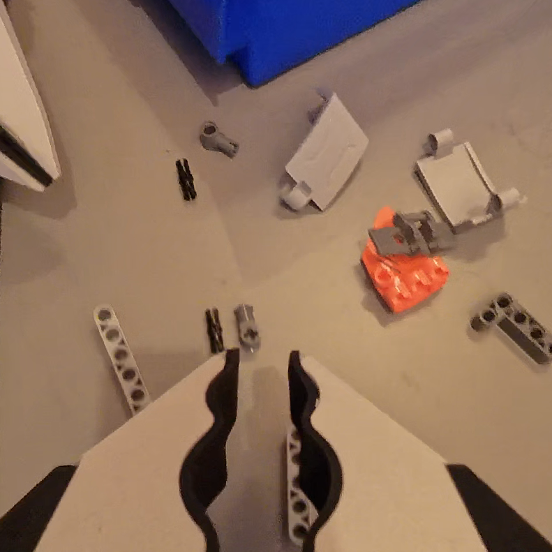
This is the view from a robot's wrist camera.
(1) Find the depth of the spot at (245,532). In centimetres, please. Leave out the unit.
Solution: 17.4
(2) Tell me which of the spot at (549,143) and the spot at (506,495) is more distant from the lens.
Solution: spot at (549,143)
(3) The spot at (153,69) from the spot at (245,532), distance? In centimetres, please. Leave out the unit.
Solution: 19.4
